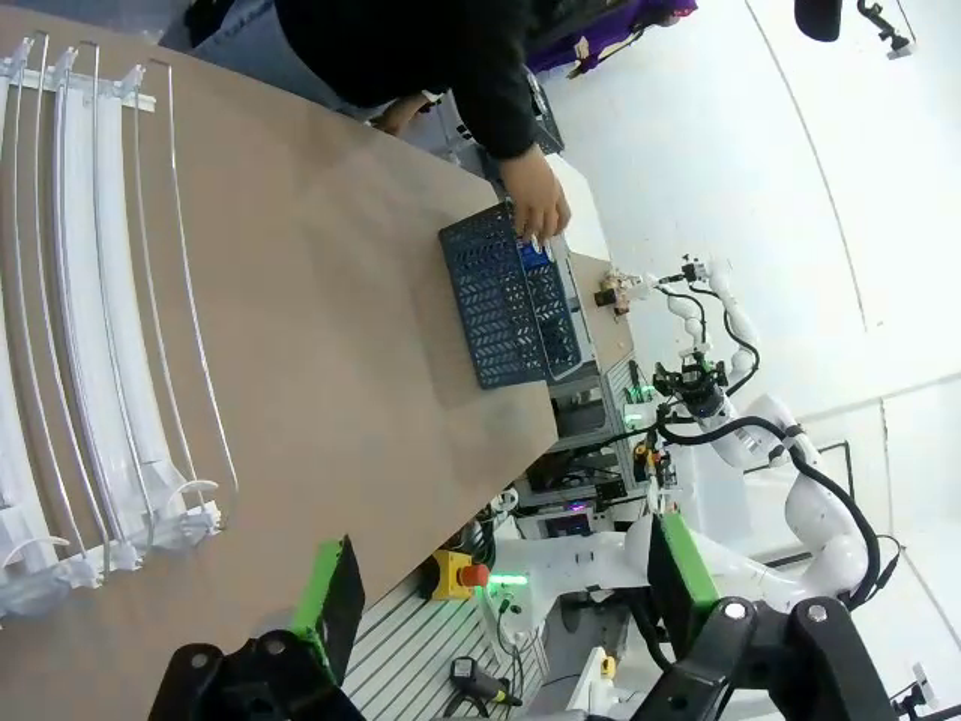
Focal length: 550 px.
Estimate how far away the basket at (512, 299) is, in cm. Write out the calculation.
Physical size ≈ 26.6 cm
Opposite edges: (487, 210), (532, 380)
Size in the image = sqrt((532 - 487)^2 + (380 - 210)^2) = 176 px
Depth = focal length * physical size / size in the image = 550 * 26.6 / 176 = 83.1 cm
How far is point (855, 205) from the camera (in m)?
2.955
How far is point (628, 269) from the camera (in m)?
3.703
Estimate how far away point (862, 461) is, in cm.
316.2
